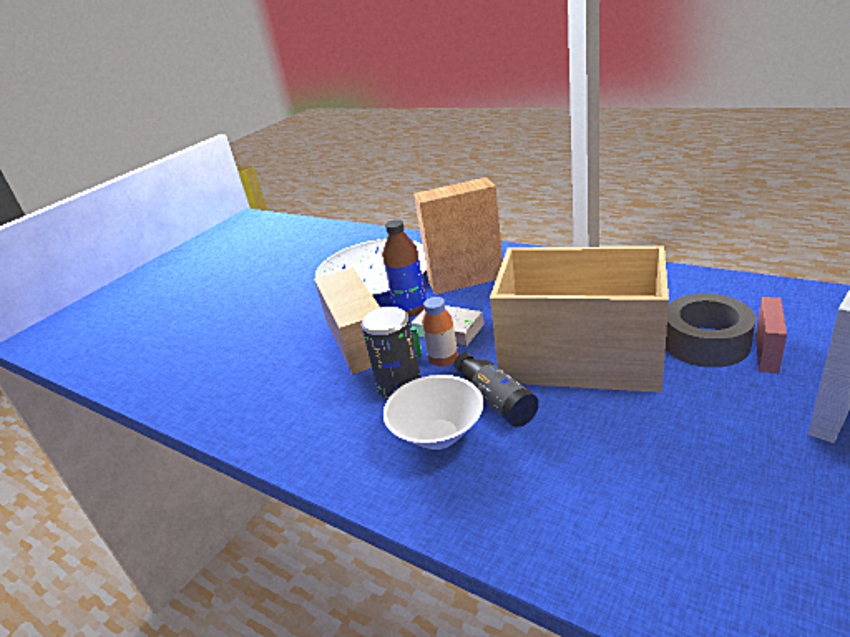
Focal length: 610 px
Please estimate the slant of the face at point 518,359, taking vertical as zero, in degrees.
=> approximately 0 degrees
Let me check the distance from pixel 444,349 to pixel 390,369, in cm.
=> approximately 11 centimeters
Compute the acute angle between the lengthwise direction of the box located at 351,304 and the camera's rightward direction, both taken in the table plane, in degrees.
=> approximately 69 degrees
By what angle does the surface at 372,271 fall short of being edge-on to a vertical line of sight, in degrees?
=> approximately 90 degrees
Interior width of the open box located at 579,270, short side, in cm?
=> approximately 13 centimeters
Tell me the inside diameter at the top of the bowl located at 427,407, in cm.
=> approximately 12 centimeters
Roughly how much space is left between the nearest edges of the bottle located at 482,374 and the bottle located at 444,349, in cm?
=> approximately 4 centimeters
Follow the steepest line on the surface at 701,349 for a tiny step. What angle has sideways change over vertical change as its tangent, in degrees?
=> approximately 0 degrees
